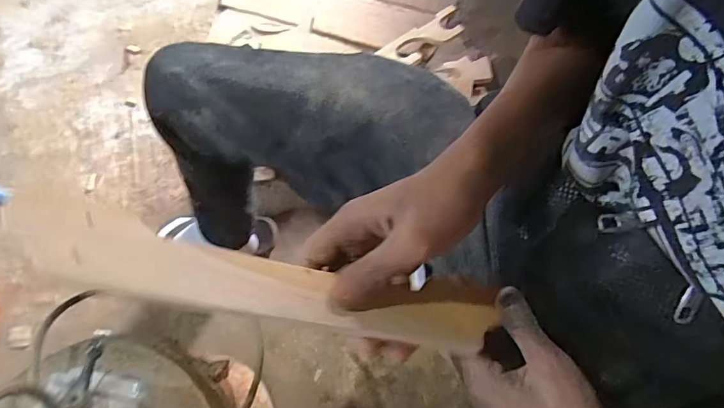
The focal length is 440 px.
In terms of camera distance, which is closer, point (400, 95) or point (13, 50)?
point (400, 95)

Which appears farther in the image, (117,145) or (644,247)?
(117,145)

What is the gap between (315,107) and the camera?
443 millimetres

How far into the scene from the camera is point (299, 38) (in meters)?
1.043

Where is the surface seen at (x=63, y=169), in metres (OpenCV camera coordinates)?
(-0.657, -0.075, 0.960)

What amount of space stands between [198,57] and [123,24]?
30.52 inches

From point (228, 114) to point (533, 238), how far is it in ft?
1.021

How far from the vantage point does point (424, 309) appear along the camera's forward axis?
277 mm

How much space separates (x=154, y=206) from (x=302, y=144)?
1.996 feet

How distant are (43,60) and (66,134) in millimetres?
215

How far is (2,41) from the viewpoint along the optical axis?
104.8 centimetres

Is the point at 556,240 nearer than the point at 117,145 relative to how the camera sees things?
Yes

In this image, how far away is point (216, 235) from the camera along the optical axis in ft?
2.466

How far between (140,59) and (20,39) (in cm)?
31.0

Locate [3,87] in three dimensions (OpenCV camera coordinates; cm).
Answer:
(-83.4, -27.0, 100.9)

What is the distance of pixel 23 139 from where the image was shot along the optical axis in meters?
0.975

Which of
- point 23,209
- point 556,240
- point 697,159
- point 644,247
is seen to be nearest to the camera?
point 697,159

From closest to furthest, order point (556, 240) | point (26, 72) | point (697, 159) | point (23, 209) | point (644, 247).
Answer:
1. point (697, 159)
2. point (644, 247)
3. point (556, 240)
4. point (23, 209)
5. point (26, 72)

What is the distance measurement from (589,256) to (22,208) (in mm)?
1073

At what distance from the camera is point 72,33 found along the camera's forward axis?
1069mm

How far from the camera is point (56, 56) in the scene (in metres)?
1.039

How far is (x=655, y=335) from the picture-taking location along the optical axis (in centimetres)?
31.6

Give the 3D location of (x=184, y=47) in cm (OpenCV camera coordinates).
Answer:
(-19.3, -16.9, 47.5)
